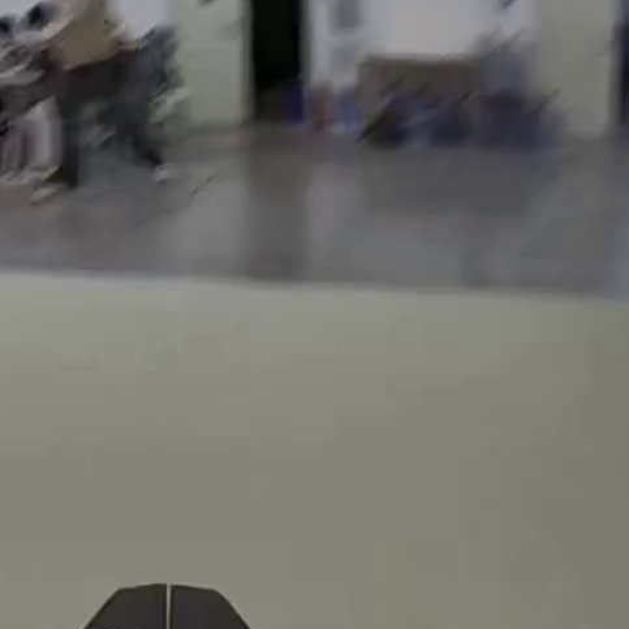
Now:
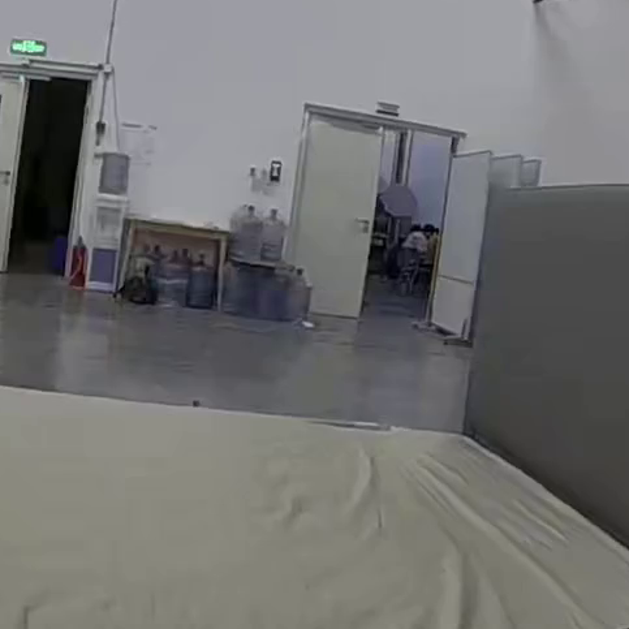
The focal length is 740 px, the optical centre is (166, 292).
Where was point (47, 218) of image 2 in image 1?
[278, 57]
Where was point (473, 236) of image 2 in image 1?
out of view
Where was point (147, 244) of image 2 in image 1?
[389, 80]
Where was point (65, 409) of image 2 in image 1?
[381, 312]
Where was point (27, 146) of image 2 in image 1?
out of view
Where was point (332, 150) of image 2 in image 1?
out of view
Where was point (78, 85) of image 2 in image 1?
out of view
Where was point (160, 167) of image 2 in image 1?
out of view
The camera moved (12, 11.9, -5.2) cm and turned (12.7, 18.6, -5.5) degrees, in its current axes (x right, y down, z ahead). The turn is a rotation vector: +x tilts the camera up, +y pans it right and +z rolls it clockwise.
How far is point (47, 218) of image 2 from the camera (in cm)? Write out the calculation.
In image 1: (278, 57)
Lens distortion: too large to triangulate
Depth ~ 788.3 cm
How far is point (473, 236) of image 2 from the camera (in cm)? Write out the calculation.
In image 1: out of view, so can't triangulate
Depth ~ 677.9 cm
